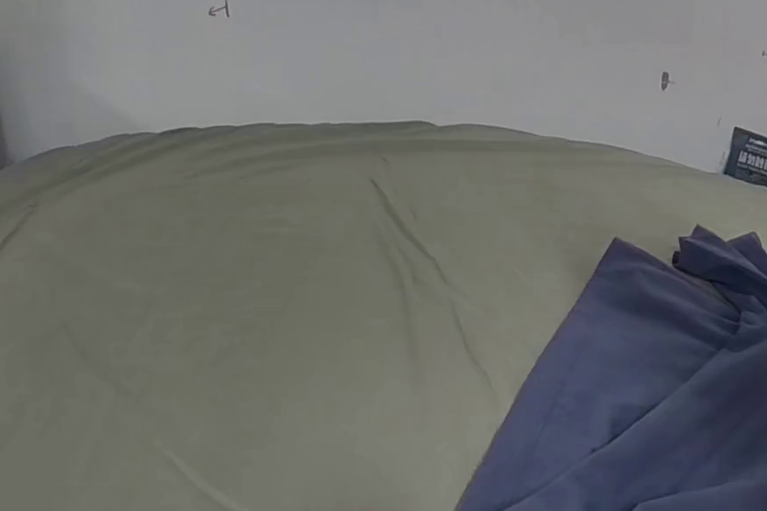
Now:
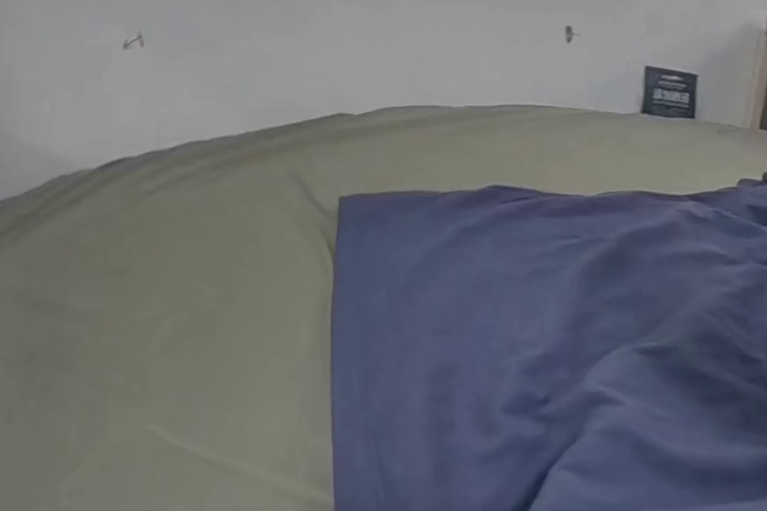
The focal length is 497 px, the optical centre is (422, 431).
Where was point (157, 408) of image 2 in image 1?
[186, 433]
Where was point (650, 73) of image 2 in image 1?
[739, 135]
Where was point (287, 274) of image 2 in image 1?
[354, 295]
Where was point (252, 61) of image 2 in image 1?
[338, 52]
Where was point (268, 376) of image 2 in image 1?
[321, 421]
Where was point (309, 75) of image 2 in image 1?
[394, 77]
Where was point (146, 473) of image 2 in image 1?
out of view
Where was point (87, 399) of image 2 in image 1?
[106, 403]
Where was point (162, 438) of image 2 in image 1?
[188, 475]
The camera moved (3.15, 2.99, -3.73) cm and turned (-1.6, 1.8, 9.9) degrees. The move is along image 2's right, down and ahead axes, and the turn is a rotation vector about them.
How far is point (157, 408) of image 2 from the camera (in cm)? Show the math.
Same point in image 1: (186, 433)
Lens distortion: too large to triangulate
Depth by eye ≈ 27.0 cm
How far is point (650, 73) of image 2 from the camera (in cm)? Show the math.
Same point in image 1: (739, 135)
Lens distortion: too large to triangulate
Depth by eye ≈ 96.4 cm
